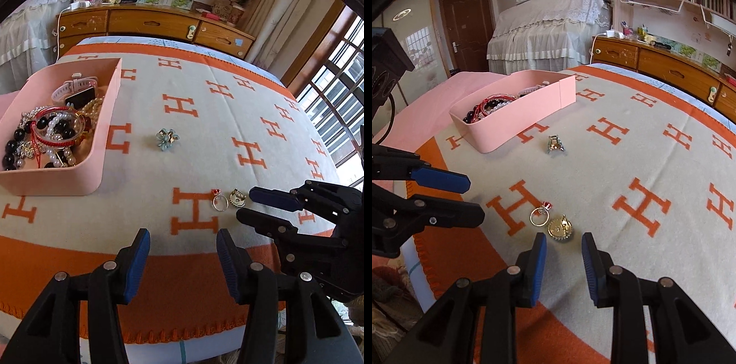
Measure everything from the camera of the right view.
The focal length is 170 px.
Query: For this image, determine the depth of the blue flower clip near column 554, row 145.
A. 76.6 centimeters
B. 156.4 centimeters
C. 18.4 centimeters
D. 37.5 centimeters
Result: C
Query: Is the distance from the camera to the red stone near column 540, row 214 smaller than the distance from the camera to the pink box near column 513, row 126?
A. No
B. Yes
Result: B
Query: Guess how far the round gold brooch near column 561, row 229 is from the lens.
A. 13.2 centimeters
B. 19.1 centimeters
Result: A
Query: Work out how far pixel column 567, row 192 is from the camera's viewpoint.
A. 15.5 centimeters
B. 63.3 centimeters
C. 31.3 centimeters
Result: A
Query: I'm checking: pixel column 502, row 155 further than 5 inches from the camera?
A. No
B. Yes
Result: B
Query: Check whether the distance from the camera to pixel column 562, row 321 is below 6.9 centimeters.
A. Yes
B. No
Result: B
